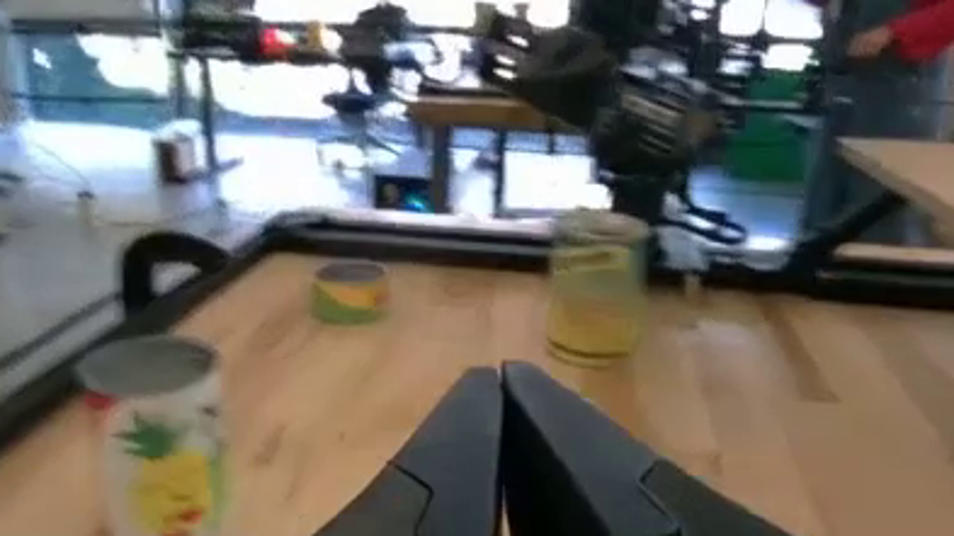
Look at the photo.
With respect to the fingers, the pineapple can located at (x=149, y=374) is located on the left.
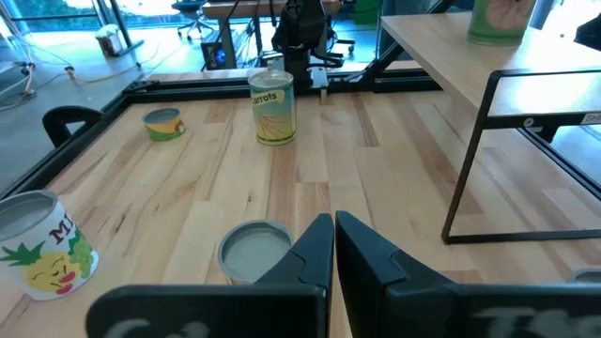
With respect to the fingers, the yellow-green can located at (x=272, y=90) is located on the left.
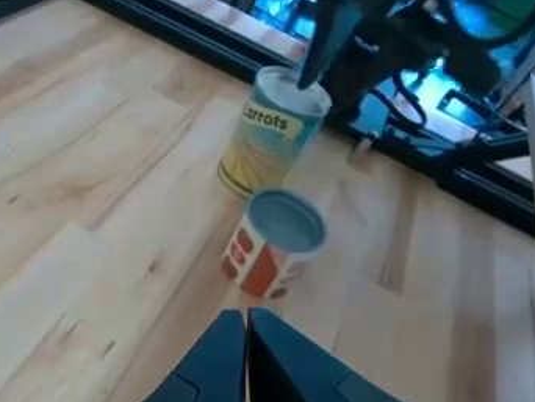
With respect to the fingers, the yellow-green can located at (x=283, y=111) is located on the right.
